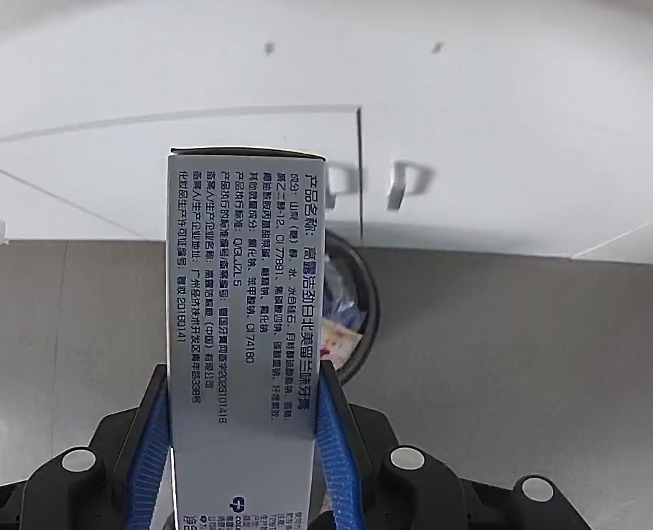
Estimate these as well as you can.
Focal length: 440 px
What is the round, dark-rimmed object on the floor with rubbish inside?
A trash bin

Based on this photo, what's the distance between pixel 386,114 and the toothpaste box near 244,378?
0.245 metres

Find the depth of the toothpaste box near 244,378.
0.107 metres

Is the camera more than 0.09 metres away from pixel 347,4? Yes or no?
yes

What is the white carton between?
The white carton is between the two blue-padded jaws of the gripper.

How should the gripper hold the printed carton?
Grip it gently by its two sides, firmly enough that it doesn't slip but without crushing the cardboard.

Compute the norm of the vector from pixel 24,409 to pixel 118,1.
1.061 metres

